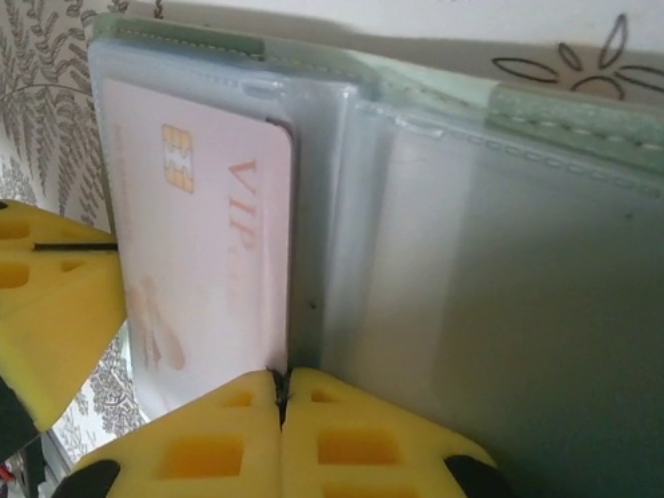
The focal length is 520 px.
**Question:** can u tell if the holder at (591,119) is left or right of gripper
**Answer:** Right, no doubt.

